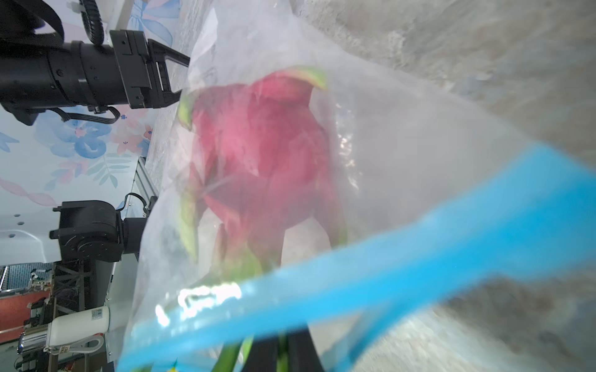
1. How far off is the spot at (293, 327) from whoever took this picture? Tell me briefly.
The distance from the camera to the spot at (293, 327) is 7.2 centimeters.
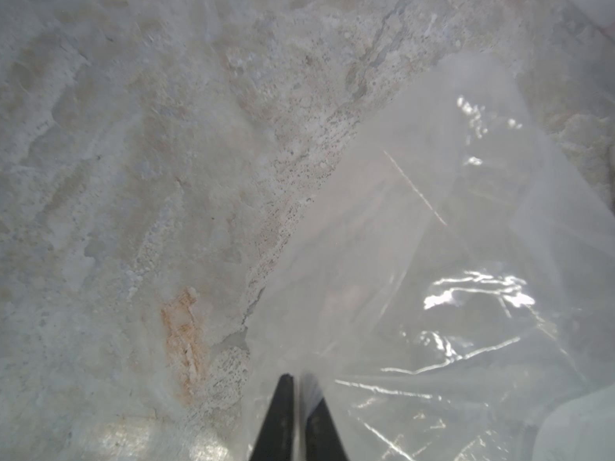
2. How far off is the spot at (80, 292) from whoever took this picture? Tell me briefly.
The distance from the camera to the spot at (80, 292) is 12.6 centimeters.
